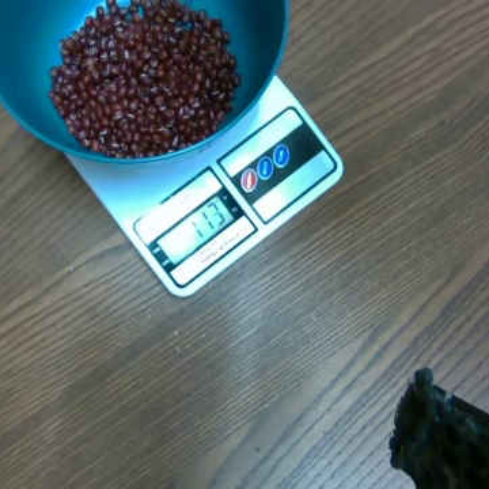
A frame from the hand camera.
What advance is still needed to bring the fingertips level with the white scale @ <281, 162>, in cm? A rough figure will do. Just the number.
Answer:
23
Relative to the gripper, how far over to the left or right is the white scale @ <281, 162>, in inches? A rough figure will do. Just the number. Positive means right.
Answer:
+2
